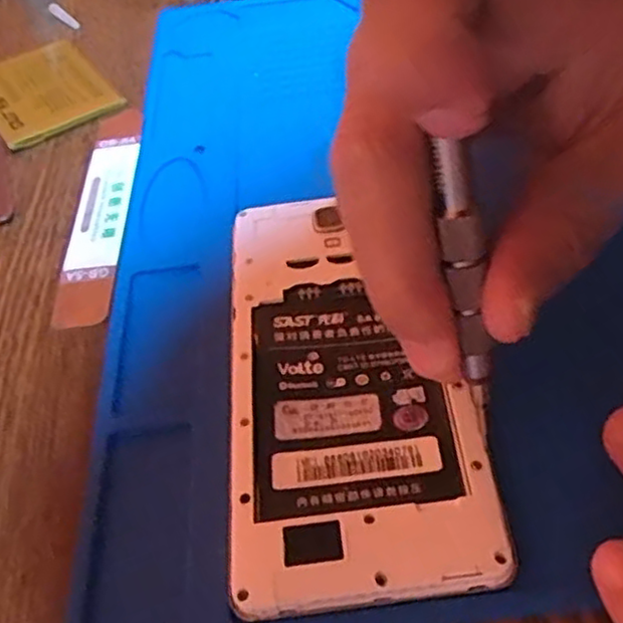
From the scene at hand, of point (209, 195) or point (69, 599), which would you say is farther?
point (209, 195)

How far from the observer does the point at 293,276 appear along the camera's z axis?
0.23 meters

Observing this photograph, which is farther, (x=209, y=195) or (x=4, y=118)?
(x=4, y=118)

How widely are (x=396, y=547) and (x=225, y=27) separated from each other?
0.933ft

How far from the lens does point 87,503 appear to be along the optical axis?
198 millimetres

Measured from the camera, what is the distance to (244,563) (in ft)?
0.57

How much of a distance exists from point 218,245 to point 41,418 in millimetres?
83

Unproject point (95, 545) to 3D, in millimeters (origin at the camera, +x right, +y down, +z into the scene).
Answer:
(-57, 62, 191)

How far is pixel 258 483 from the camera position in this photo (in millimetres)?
190

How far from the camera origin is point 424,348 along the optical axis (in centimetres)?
14.9

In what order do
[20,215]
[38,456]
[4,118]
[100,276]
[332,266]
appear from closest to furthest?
[38,456] → [332,266] → [100,276] → [20,215] → [4,118]

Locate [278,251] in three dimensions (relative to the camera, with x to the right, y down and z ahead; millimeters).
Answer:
(-11, -21, 241)

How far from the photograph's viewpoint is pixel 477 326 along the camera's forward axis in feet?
0.50

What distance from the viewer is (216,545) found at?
0.19 metres

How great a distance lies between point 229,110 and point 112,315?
12.0 cm

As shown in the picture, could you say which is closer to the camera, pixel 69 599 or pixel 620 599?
pixel 620 599

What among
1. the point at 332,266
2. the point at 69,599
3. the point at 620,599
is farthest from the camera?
the point at 332,266

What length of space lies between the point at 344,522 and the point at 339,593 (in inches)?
0.67

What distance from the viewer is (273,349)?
21.7 cm

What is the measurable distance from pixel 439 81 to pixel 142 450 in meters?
0.14

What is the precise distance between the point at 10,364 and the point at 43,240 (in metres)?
0.06

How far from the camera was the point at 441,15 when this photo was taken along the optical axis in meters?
0.10

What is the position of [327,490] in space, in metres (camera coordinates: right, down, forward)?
(0.004, 0.048, 0.188)
